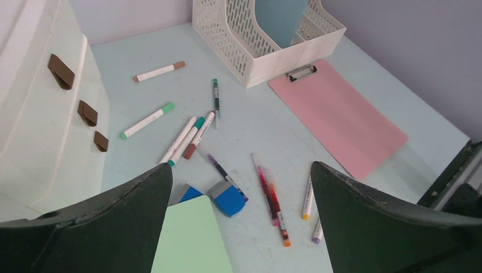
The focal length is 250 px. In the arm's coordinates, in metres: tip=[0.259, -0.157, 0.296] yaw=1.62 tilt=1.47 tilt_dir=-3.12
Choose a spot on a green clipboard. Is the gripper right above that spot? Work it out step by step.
Green clipboard: pixel (191, 249)
Going straight down, the gripper lands at: (208, 245)
Gap right in the image ≈ -0.025 m
Gap up in the image ≈ -0.007 m
Image right, in the arm's axes = (cos(yaw), sin(yaw)) = (cos(1.62), sin(1.62)) = (-0.049, 0.999)
Image up, in the arm's axes = (-sin(yaw), cos(yaw)) = (-0.999, -0.049)
Move = gap right × image right + gap up × image up = -0.025 × (-0.049, 0.999) + (-0.007) × (-0.999, -0.049) = (0.008, -0.025) m
New position = tip + move = (0.259, -0.157) + (0.008, -0.025) = (0.267, -0.182) m
Distance to move = √(0.008² + (-0.025)²) = 0.026 m
Lined up (within 0.02 m)? 0.026 ≥ 0.02, so no
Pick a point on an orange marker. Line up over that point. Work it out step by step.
Orange marker: pixel (283, 230)
Going straight down, the gripper lands at: (208, 245)
Gap right in the image ≈ 0.128 m
Gap up in the image ≈ 0.030 m
Image right, in the arm's axes = (cos(yaw), sin(yaw)) = (cos(1.62), sin(1.62)) = (-0.049, 0.999)
Image up, in the arm's axes = (-sin(yaw), cos(yaw)) = (-0.999, -0.049)
Move = gap right × image right + gap up × image up = 0.128 × (-0.049, 0.999) + 0.030 × (-0.999, -0.049) = (-0.036, 0.126) m
New position = tip + move = (0.259, -0.157) + (-0.036, 0.126) = (0.223, -0.031) m
Distance to move = √((-0.036)² + 0.126²) = 0.131 m
Lined up to begin with (within 0.02 m)? 0.131 ≥ 0.02, so no
